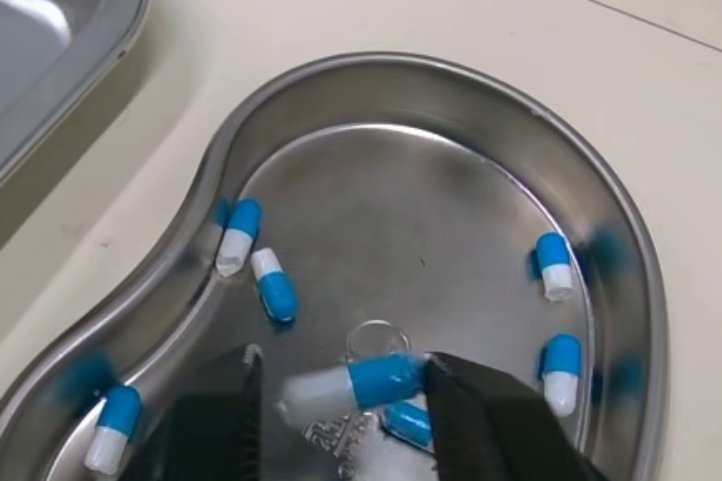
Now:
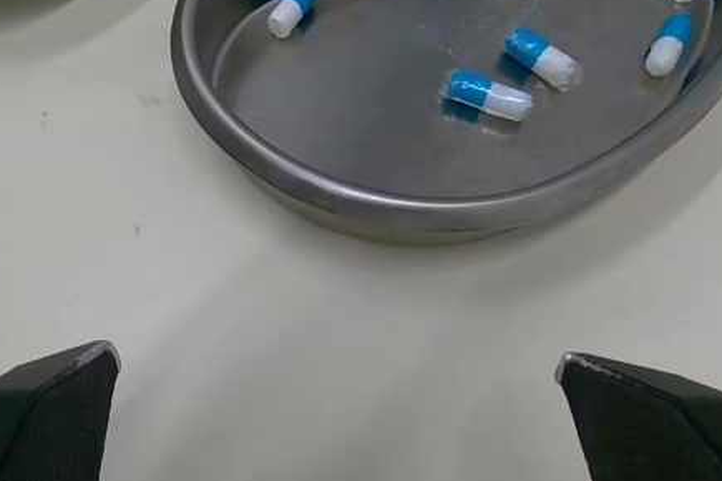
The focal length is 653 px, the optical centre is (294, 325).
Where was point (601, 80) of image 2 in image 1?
hidden
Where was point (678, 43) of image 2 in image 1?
[573, 379]
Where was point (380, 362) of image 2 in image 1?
out of view
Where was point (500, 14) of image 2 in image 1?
[367, 359]
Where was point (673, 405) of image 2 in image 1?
on the gripper
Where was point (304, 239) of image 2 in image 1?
out of view
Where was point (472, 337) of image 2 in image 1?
out of view
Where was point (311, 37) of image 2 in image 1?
hidden
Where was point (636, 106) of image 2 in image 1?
hidden
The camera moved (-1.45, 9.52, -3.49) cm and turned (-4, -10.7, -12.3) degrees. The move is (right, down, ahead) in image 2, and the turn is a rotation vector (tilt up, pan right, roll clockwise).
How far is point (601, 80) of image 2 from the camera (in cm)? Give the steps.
In image 1: hidden, so can't triangulate
Estimated depth ≈ 17.9 cm
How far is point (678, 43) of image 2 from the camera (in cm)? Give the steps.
In image 1: (573, 379)
Lens distortion: small
With the camera's turn undone = (573, 379) rotated by (4, 10.7, 12.3) degrees = (713, 414)
Disparity in y = 414 - 43 = 371 px
Pixels from centre = 414 - 325 = 89 px
Depth = (focal length · move down - pixels from centre · move ahead) / disparity = (653 · 9.52 - 89 · (-3.49)) / 371 = (6216.56 - (-310.61)) / 371 = 6527.17 / 371 = 17.6 cm
